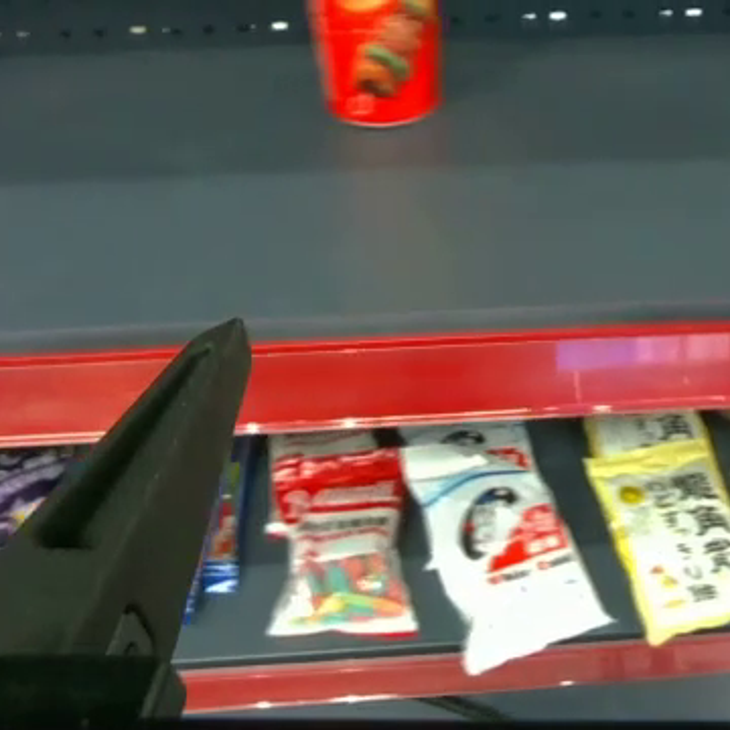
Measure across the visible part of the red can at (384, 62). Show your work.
Physical size: about 6.5 cm
Opposite edges: (319, 62), (439, 62)
Size in the image = 439 - 319 = 120 px
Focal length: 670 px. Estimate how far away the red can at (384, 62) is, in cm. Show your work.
Distance from the camera = focal length * physical size / size in the image = 670 * 6.5 / 120 = 36.3 cm
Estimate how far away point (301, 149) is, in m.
0.363
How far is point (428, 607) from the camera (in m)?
0.577
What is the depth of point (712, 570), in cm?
58.6
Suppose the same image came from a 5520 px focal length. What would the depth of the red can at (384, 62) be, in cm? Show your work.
Distance from the camera = focal length * physical size / size in the image = 5520 * 6.5 / 120 = 299.0 cm
